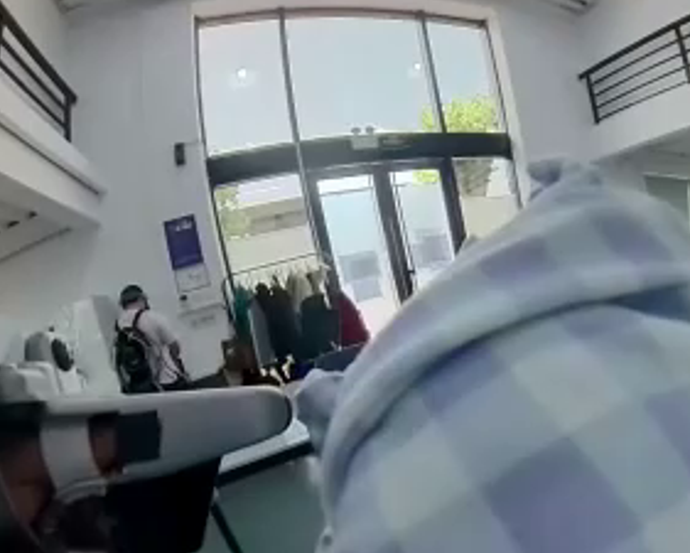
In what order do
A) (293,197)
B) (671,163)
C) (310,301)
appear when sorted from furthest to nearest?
(671,163)
(293,197)
(310,301)

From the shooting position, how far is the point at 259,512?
1870 millimetres

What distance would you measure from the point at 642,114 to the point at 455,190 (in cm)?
230.3

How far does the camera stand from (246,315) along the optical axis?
132.07 inches

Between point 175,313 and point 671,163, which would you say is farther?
point 671,163

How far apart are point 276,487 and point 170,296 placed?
1966 millimetres

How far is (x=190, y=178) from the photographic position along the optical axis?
357.6 centimetres

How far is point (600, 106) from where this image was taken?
4059mm

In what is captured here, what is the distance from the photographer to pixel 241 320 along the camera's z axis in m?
3.391

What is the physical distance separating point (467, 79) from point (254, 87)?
7.723ft

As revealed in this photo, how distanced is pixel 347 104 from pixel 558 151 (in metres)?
2.469

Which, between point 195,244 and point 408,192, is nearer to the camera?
point 195,244

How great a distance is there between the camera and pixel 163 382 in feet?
9.168

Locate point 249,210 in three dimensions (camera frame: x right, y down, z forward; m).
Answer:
(-0.904, -0.628, 3.835)

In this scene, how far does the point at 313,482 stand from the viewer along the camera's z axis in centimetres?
204.5

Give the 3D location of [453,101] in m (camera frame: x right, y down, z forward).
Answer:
(1.098, -2.066, 4.269)

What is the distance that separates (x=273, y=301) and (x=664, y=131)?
422.7 cm

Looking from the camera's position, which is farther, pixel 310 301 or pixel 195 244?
pixel 195 244

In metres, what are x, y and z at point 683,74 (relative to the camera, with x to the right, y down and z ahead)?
(3.236, -2.528, 2.888)

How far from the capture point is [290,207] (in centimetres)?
389.1

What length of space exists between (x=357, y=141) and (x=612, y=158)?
3.291 metres

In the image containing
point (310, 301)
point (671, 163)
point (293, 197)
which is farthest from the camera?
point (671, 163)

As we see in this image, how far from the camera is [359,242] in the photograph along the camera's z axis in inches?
155.63
